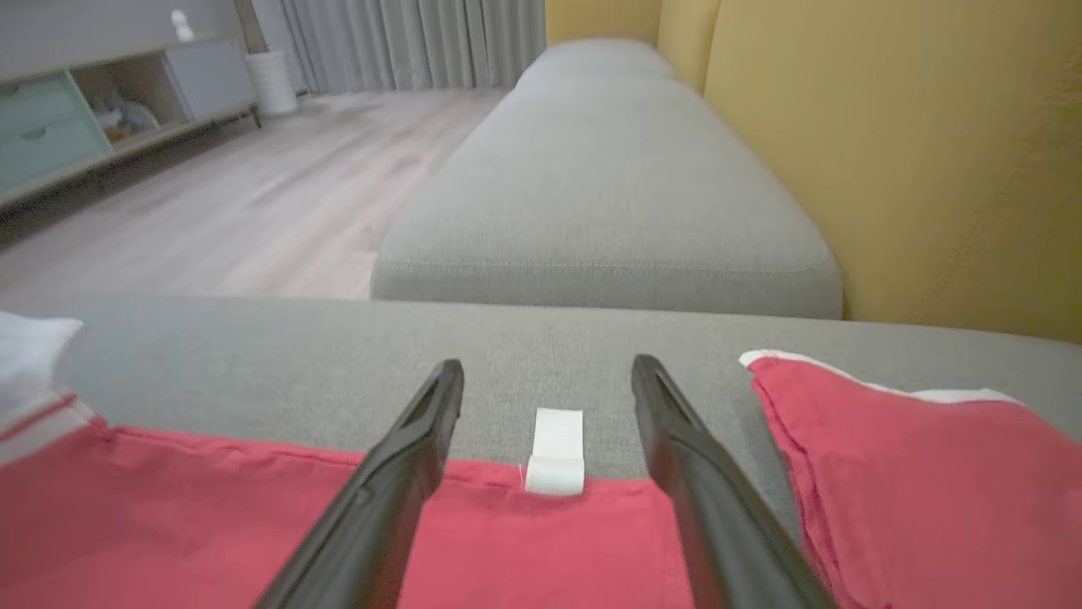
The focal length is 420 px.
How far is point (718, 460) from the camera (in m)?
0.077
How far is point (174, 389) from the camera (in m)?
0.264
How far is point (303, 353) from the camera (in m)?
0.290
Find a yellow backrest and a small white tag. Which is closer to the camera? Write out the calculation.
Yellow backrest: pixel (903, 102), depth ≈ 40.3 cm
Small white tag: pixel (558, 466), depth ≈ 19.0 cm
Compare the depths: 19.0 < 40.3
Answer: small white tag
